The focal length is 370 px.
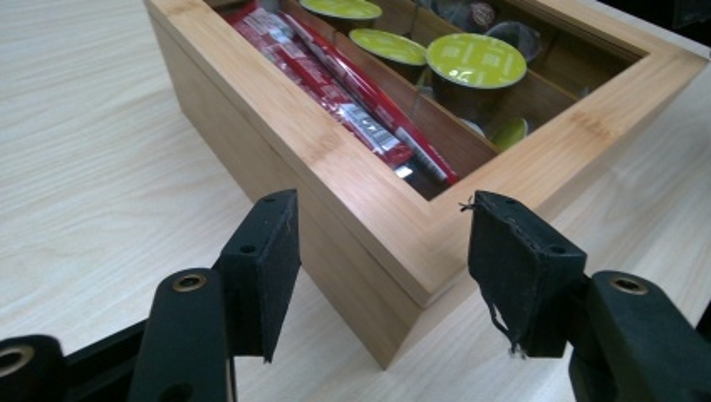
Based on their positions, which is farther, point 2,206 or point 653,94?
point 2,206

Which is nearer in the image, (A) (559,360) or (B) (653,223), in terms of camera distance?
(A) (559,360)

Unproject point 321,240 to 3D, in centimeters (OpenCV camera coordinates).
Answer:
(-1.5, 1.7, 15.5)

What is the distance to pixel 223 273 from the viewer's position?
0.07 meters

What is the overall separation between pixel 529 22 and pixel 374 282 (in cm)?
22.7

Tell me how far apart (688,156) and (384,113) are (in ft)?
0.88

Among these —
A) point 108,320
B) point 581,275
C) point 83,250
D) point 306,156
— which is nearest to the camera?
point 581,275

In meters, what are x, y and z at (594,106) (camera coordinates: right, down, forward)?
(0.110, -0.044, 0.166)

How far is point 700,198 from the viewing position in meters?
0.26

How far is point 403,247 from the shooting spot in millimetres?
115

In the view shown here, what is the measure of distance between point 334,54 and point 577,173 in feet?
0.43

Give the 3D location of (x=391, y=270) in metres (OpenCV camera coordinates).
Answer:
(0.012, 0.022, 0.118)

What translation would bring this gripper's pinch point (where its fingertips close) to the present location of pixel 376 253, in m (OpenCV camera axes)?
(-0.003, 0.009, 0.004)

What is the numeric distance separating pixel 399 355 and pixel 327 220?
0.08 metres

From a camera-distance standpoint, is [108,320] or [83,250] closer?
[108,320]

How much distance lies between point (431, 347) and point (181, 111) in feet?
0.77

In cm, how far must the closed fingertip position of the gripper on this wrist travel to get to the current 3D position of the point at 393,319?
4.2

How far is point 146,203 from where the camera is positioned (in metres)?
0.22

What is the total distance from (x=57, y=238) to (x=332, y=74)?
0.578 feet

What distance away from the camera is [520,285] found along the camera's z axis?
0.243 feet

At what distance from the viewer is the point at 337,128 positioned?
0.468 ft

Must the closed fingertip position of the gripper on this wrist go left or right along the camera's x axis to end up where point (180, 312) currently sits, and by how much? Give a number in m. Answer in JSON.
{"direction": "left", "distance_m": 0.039}

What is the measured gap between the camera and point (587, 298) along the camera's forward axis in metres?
0.07

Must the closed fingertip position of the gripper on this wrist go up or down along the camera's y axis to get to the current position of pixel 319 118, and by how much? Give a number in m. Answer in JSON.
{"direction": "up", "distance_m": 0.041}

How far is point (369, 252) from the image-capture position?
116 mm

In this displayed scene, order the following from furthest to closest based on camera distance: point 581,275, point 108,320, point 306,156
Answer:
point 108,320 → point 306,156 → point 581,275

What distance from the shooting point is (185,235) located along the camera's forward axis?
0.21 m
